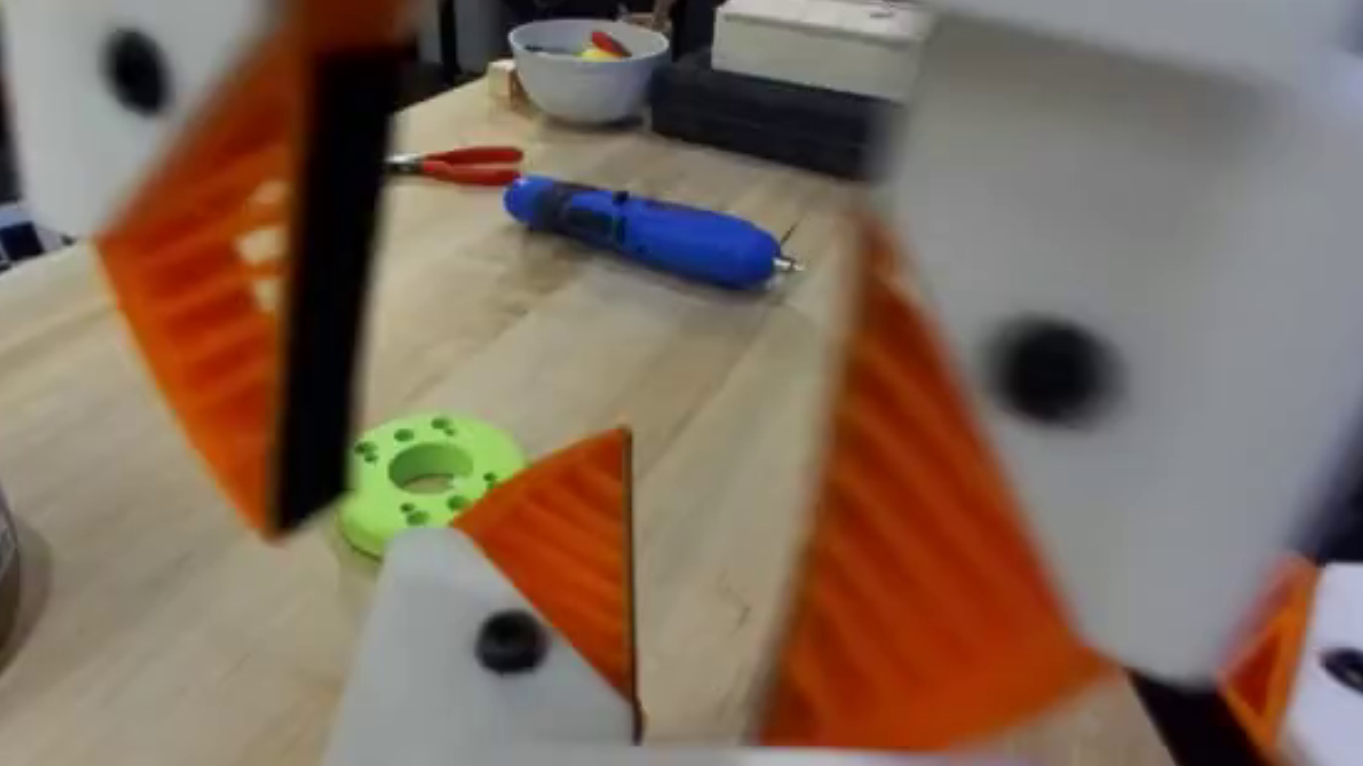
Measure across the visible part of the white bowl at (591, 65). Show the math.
True size ≈ 12.6 cm
Edge pixels: (516, 71), (653, 71)
Apparent size = 653 − 516 = 137 px
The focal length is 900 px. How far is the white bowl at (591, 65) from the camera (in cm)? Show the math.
Depth = focal length × true size ÷ apparent size = 900 × 12.6 ÷ 137 = 82.8 cm
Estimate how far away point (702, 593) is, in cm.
38.6
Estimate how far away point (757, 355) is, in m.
0.54
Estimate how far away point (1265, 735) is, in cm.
15.8
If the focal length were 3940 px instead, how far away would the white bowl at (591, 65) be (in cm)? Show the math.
Depth = focal length × true size ÷ apparent size = 3940 × 12.6 ÷ 137 = 362.4 cm
